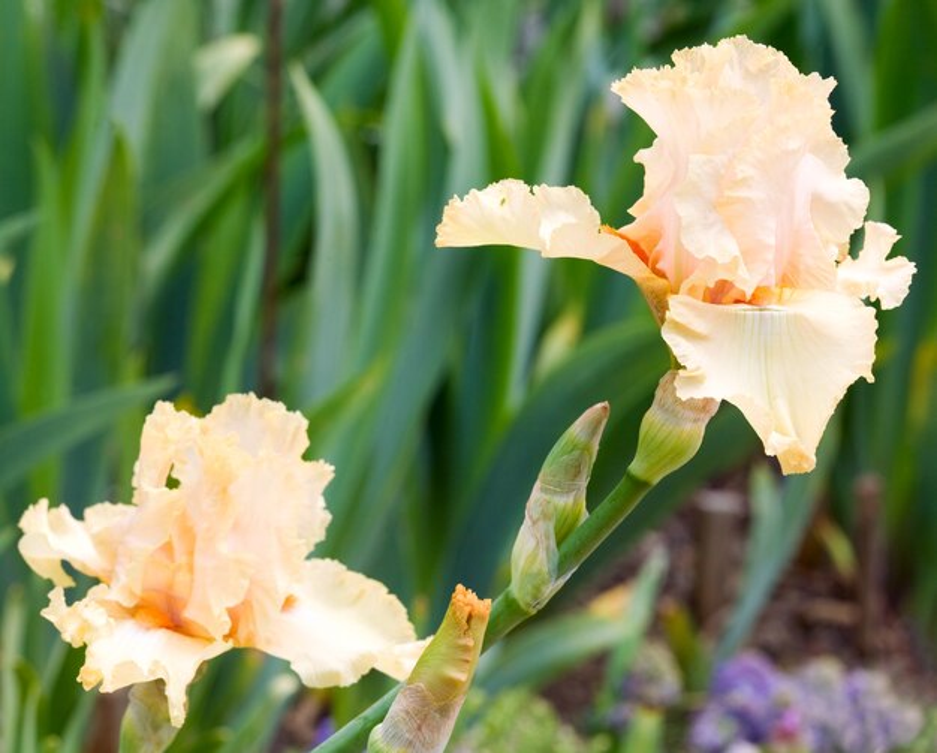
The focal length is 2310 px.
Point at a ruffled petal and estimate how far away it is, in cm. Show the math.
Pixel: (741, 172)
Edge pixels: (699, 47), (774, 286)
Span in the image = √((774 - 699)² + (286 - 47)²) = 250 px
Real span ≈ 7.3 cm
Depth = focal length × real span / span in the image = 2310 × 7.3 / 250 = 67.5 cm
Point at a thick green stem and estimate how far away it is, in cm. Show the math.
Pixel: (602, 521)
Edge pixels: (559, 569), (641, 479)
Span in the image = √((641 - 559)² + (569 - 479)²) = 122 px
Real span ≈ 3.4 cm
Depth = focal length × real span / span in the image = 2310 × 3.4 / 122 = 64.4 cm
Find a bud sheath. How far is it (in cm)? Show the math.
Pixel: (554, 511)
Edge pixels: (523, 607), (593, 406)
Span in the image = √((593 - 523)² + (607 - 406)²) = 213 px
Real span ≈ 6.1 cm
Depth = focal length × real span / span in the image = 2310 × 6.1 / 213 = 66.2 cm
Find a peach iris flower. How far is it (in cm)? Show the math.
Pixel: (728, 240)
Edge pixels: (615, 83), (867, 379)
Span in the image = √((867 - 615)² + (379 - 83)²) = 389 px
Real span ≈ 11.2 cm
Depth = focal length × real span / span in the image = 2310 × 11.2 / 389 = 66.5 cm
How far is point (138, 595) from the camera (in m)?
0.705
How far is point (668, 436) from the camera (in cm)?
65.0
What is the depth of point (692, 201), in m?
0.655
